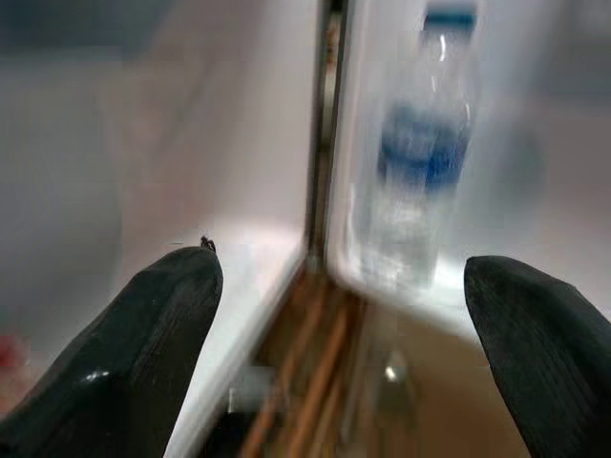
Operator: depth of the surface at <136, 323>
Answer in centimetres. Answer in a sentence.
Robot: The camera is separated from the surface at <136, 323> by 6.2 cm.
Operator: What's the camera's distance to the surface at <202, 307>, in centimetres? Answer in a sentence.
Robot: The camera sees the surface at <202, 307> at a depth of 8.4 cm.
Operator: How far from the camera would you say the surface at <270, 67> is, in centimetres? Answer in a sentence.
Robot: From the lens, the surface at <270, 67> is about 35.7 cm away.
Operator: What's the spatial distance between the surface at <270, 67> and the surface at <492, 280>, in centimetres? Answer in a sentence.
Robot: The surface at <270, 67> and the surface at <492, 280> sit about 32.4 cm from each other.
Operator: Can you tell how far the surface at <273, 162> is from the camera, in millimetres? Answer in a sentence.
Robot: The surface at <273, 162> has a depth from the camera of 399 mm.
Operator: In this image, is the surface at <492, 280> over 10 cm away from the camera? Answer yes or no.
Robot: no
